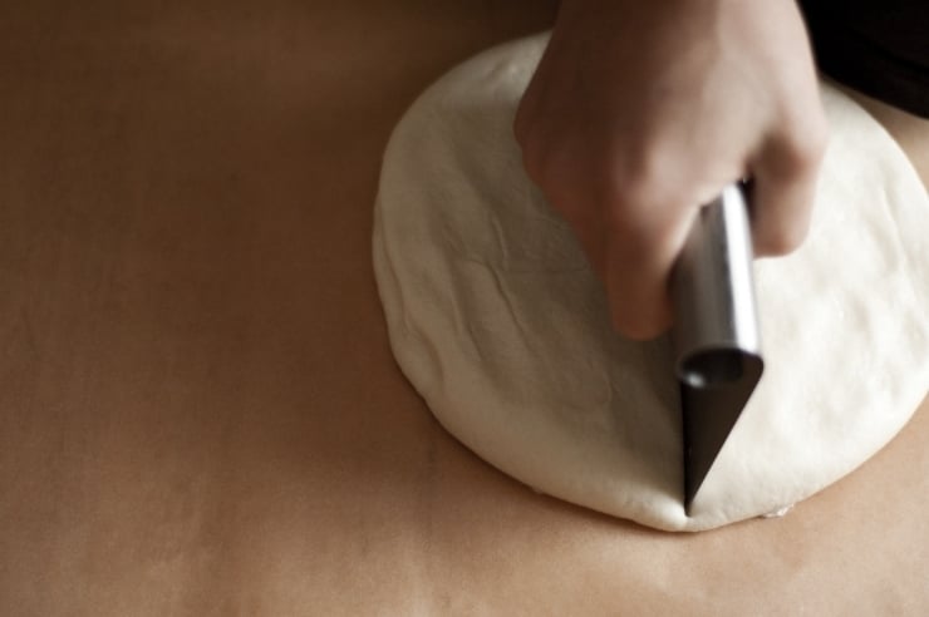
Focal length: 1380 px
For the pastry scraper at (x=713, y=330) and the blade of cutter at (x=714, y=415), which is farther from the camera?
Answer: The blade of cutter.
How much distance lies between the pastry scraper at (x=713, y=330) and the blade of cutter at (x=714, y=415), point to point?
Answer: 94 millimeters.
